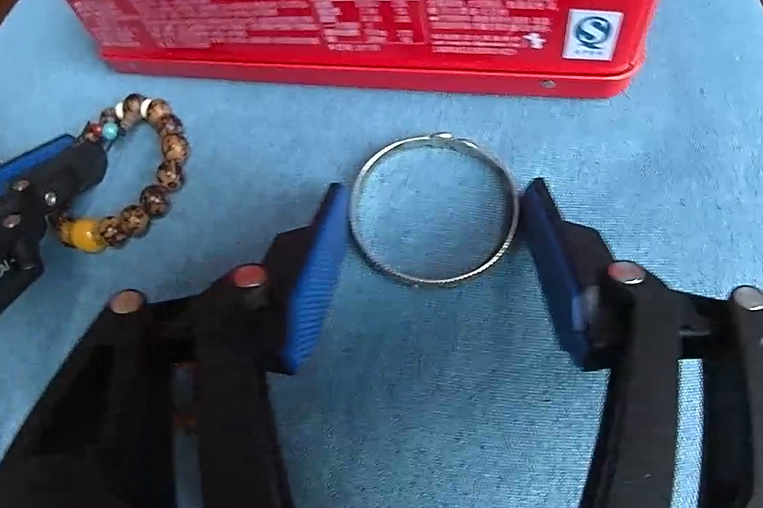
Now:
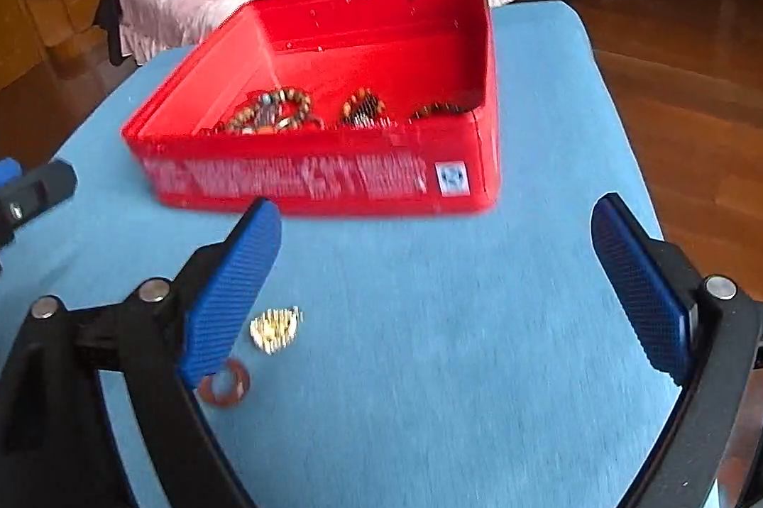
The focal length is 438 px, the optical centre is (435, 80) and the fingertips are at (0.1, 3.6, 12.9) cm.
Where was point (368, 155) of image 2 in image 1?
out of view
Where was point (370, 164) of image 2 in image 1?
out of view
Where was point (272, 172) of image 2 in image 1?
[265, 7]
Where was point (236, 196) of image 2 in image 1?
[205, 46]
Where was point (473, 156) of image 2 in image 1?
out of view
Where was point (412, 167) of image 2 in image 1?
[528, 7]
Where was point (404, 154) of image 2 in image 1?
out of view
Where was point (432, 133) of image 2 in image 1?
out of view
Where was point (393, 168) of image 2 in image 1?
[493, 7]
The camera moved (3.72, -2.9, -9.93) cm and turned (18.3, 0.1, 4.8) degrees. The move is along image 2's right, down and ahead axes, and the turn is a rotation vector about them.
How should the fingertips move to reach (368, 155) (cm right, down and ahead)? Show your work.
Match in image 1: out of view, so can't triangulate
Depth ~ 21.6 cm
Right of the camera = (x - centre x) * depth / focal length = (368 - 435) * 21.6 / 438 = -3.3 cm
Down from the camera = (y - centre y) * depth / focal length = (155 - 80) * 21.6 / 438 = 3.7 cm
Offset = (right, down, depth) - fingertips = (-3.3, 3.7, 21.6) - (0.1, 3.6, 12.9) = (-3.4, 0.1, 8.7) cm
Is that point where the fingertips would close? no
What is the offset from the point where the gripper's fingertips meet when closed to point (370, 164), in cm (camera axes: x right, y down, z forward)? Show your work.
Match in image 1: out of view, so can't triangulate
Depth ~ 21.9 cm
Right of the camera = (x - centre x) * depth / focal length = (370 - 435) * 21.9 / 438 = -3.2 cm
Down from the camera = (y - centre y) * depth / focal length = (164 - 80) * 21.9 / 438 = 4.2 cm
Offset = (right, down, depth) - fingertips = (-3.2, 4.2, 21.9) - (0.1, 3.6, 12.9) = (-3.3, 0.6, 9.0) cm
Is that point where the fingertips would close? no
